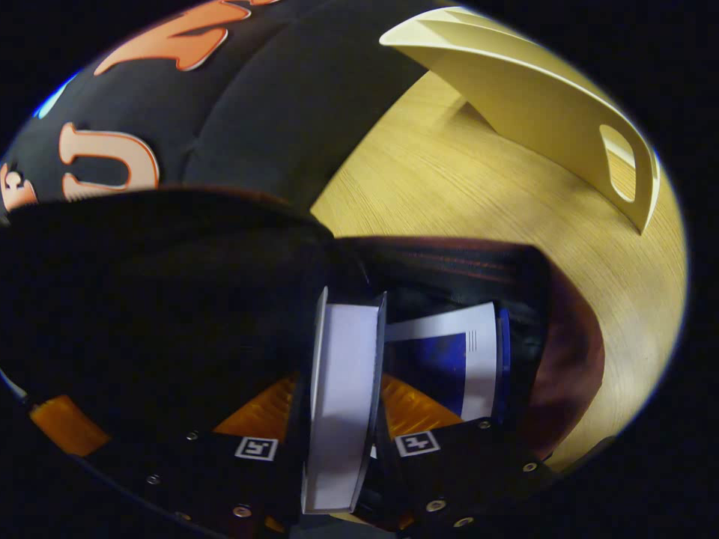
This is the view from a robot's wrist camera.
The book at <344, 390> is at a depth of 0.105 metres.
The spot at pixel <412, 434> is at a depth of 0.066 metres.
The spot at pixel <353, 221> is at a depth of 0.427 metres.
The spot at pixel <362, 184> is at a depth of 0.438 metres.
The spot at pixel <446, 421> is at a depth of 0.077 metres.
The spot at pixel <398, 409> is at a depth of 0.092 metres.
